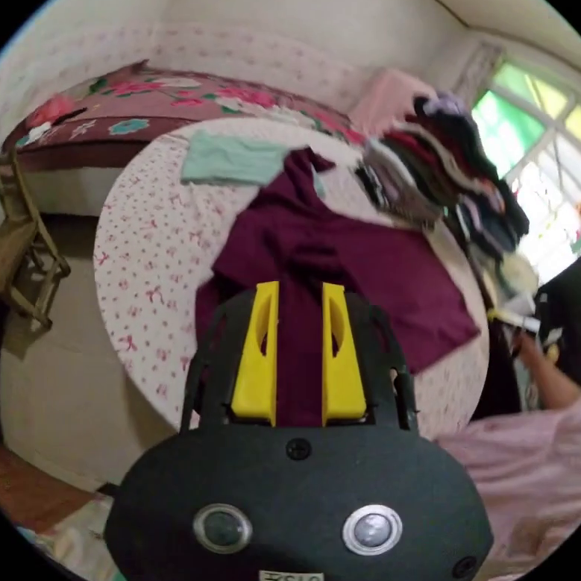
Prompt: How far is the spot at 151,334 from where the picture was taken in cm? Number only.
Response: 23.0

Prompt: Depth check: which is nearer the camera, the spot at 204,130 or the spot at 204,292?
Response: spot at 204,292

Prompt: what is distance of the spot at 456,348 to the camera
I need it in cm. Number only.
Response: 41.4

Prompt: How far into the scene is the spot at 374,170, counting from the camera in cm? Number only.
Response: 61.7

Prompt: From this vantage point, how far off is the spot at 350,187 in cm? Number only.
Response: 60.3

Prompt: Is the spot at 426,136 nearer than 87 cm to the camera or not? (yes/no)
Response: Yes.

